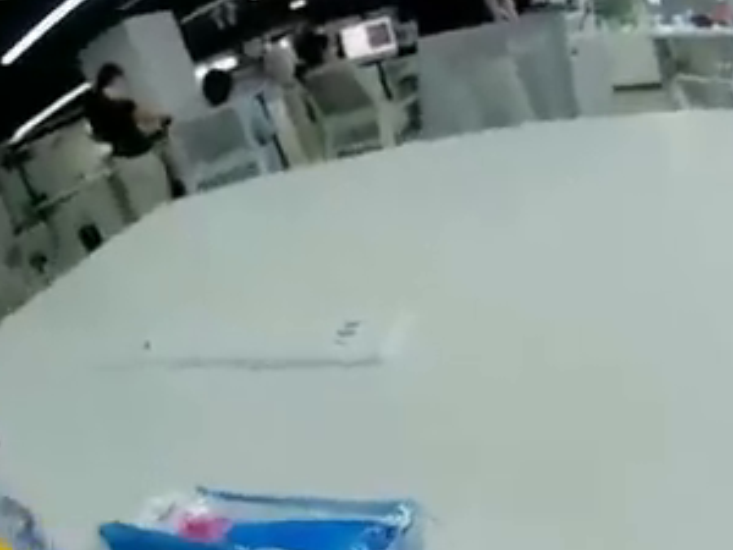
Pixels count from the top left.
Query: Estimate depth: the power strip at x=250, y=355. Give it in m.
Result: 0.374 meters.
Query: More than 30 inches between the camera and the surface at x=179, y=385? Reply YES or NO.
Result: NO.
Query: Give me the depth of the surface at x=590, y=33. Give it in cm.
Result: 292.0 centimeters.
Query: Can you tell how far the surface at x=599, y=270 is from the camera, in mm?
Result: 342 millimeters.
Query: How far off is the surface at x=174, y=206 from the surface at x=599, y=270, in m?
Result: 0.950 meters.
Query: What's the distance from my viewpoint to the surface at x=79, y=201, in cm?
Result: 414.8 centimeters.
